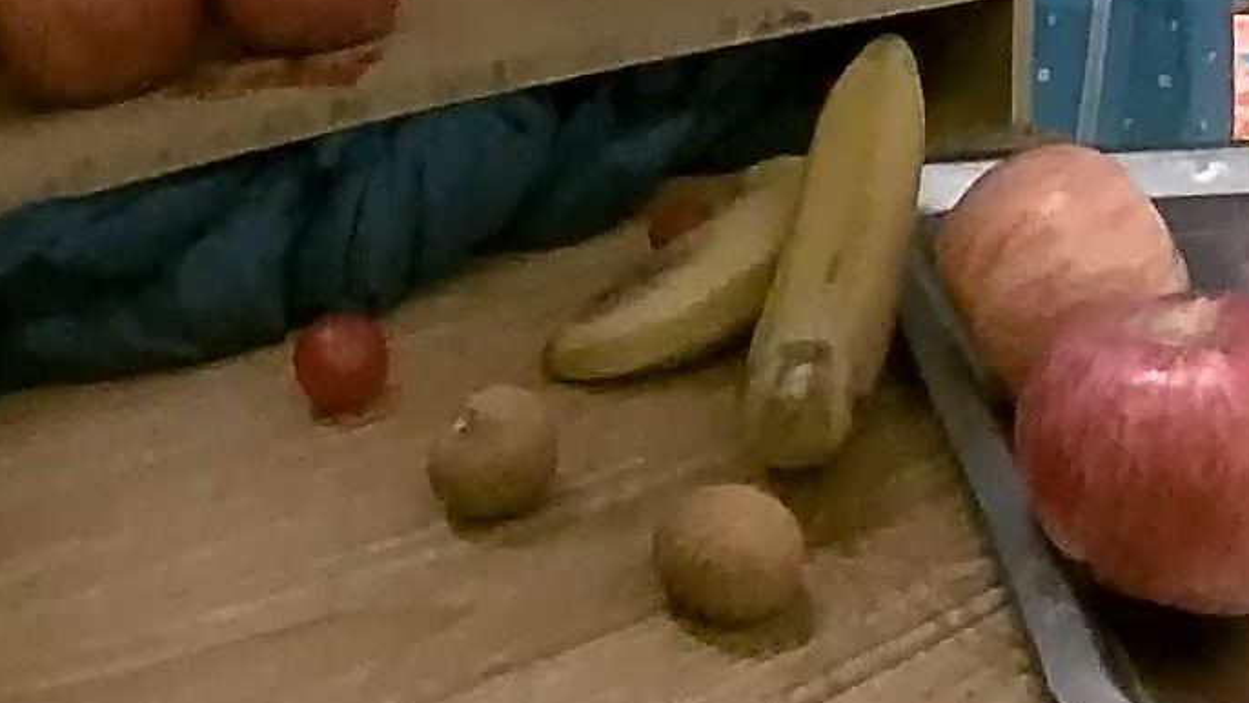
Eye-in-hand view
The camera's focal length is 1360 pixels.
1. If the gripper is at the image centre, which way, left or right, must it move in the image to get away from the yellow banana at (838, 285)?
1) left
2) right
1)
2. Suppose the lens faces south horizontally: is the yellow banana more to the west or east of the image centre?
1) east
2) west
2)
